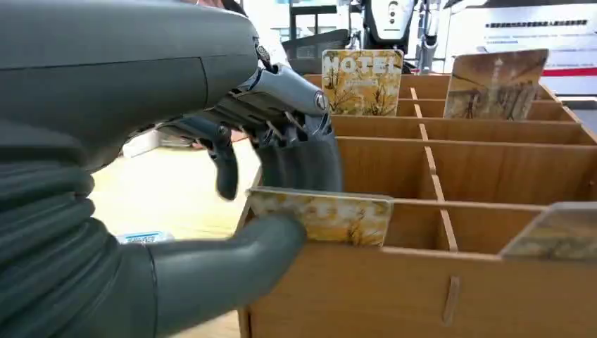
Give me the range from the camera to the point at column 362, row 189. (Unit: cm) Number only.
Answer: 19.6
Compute the depth of the point at column 552, row 195 in camera coordinates. (Unit: cm) Number only.
Answer: 17.6
How far is the point at column 372, row 56 from where the picture was taken (cm)? Number only.
Answer: 19.2
What's the z-distance of the point at column 398, row 119 from the camera (cm)? Number only.
Answer: 19.8
